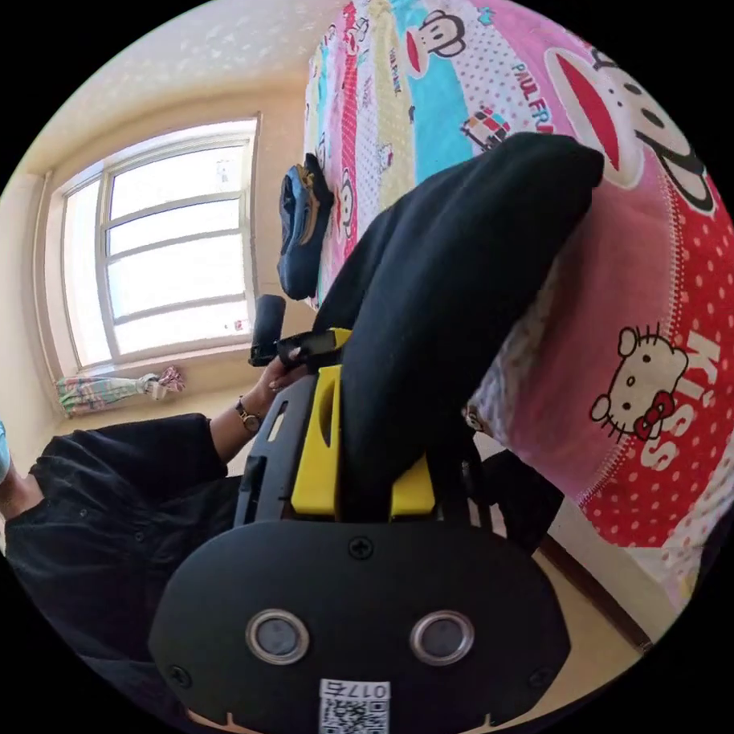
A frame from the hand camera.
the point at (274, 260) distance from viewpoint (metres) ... 1.48
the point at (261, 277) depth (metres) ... 1.49
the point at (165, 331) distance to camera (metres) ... 1.44
